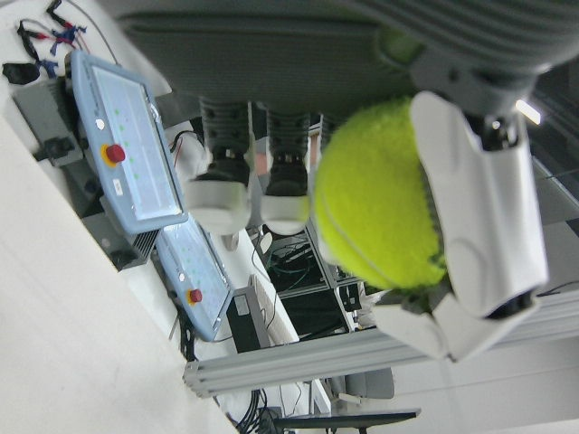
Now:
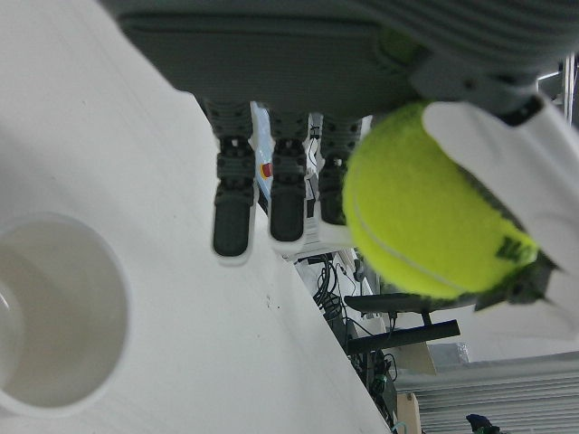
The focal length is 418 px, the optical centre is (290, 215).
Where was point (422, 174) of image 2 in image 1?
moved
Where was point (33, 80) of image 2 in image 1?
out of view
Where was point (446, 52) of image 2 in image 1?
on the gripper
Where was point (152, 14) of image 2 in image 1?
on the gripper
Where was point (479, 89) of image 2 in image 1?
on the gripper
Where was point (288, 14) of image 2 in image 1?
on the gripper
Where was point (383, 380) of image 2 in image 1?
out of view
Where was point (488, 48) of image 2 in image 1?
on the gripper
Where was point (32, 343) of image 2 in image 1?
out of view
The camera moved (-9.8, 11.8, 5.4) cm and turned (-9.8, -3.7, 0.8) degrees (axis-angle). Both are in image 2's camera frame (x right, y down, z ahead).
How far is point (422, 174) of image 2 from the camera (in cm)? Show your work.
In image 1: it moved, so can't triangulate
Depth ≈ 10.2 cm
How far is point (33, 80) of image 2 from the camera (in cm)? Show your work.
In image 1: out of view, so can't triangulate
Depth ≈ 32.7 cm
